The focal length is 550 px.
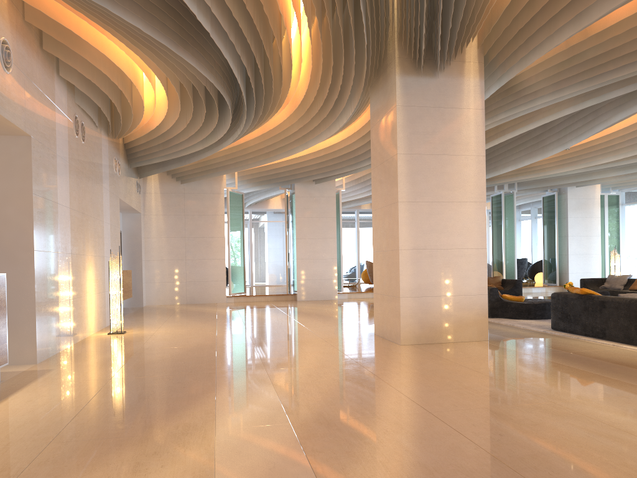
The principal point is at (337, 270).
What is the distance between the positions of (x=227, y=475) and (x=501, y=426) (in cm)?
179

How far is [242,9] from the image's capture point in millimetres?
6109

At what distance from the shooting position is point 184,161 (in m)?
13.1

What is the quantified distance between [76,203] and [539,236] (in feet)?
69.2

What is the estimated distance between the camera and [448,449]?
316 cm

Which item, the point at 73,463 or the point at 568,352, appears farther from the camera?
the point at 568,352

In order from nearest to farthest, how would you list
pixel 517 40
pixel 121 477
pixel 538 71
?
pixel 121 477
pixel 517 40
pixel 538 71

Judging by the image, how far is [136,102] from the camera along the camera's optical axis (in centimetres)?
1106

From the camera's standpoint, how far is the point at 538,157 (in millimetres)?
13423

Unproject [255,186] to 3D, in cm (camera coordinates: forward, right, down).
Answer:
(1742, -260, -267)

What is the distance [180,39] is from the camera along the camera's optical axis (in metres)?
6.27

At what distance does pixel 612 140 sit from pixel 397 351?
9.38 meters

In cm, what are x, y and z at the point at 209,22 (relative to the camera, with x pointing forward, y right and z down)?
(573, -133, -257)

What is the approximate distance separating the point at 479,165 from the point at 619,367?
3.21 metres

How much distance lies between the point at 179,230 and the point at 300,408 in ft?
42.5

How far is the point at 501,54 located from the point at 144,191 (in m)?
11.6

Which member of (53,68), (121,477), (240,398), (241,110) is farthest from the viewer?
(241,110)

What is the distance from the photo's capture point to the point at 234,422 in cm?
378

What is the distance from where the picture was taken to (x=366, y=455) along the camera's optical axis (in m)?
3.08

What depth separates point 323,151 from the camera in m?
13.9

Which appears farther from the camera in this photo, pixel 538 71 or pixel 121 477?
pixel 538 71

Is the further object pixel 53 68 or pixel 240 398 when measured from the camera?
pixel 53 68

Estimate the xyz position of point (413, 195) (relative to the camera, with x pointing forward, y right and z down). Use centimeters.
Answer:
(724, 100, -99)
